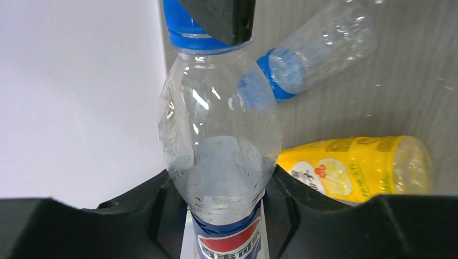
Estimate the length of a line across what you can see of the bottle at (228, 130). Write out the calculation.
True span: about 5.4 cm
Edges: (157, 127), (281, 133)
Span in the image = sqrt((281 - 157)^2 + (133 - 127)^2) = 124 px
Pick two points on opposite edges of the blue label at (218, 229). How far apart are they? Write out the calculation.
True span: about 3.7 cm
Edges: (194, 229), (260, 229)
Span in the image = 260 - 194 = 66 px
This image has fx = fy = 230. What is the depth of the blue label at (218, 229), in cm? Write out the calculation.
Distance = focal length * true span / span in the image = 230 * 3.7 / 66 = 12.9 cm
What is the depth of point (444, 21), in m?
0.193
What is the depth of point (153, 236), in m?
0.074
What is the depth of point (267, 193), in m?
0.114
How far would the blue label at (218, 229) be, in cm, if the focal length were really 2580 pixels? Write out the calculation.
Distance = focal length * true span / span in the image = 2580 * 3.7 / 66 = 144.6 cm
